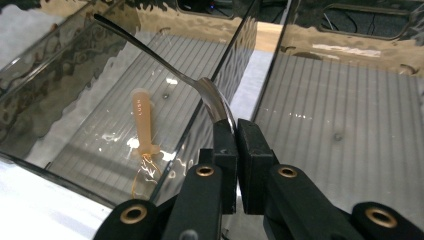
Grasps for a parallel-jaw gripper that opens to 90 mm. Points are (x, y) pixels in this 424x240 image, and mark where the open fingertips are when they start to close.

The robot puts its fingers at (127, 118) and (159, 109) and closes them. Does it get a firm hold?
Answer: Yes

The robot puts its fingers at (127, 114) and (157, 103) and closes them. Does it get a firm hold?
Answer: Yes

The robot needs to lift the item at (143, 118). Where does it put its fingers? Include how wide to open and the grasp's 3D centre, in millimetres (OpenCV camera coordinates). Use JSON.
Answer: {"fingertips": [[125, 118], [161, 108]], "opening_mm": 42, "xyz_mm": [-76, -7, 243]}

